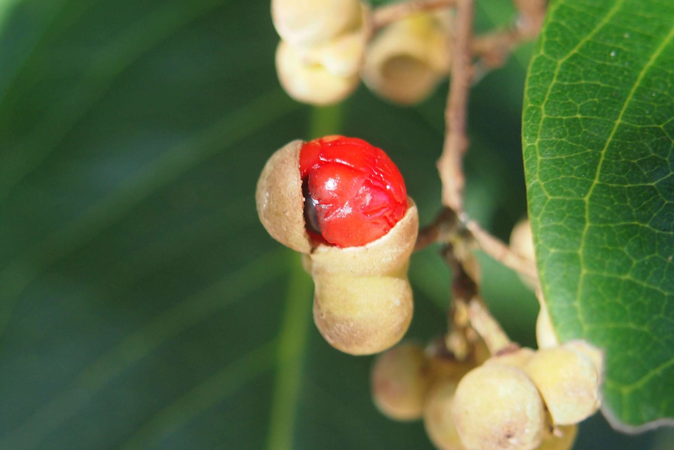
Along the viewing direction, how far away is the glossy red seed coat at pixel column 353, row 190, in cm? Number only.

10.0

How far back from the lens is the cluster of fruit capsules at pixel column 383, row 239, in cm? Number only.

10.0

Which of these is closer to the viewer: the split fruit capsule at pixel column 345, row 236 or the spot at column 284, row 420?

split fruit capsule at pixel column 345, row 236

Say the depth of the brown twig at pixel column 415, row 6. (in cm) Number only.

11.9

